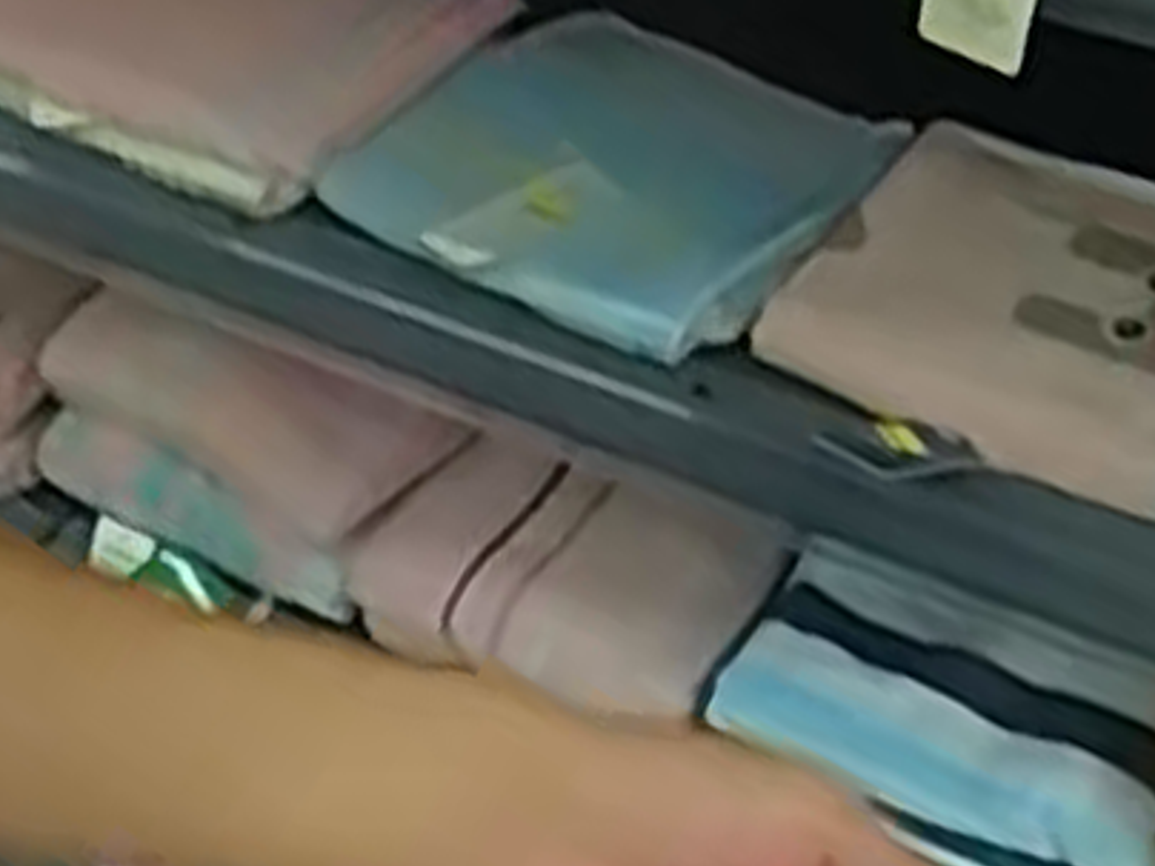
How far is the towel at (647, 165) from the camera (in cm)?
87.9
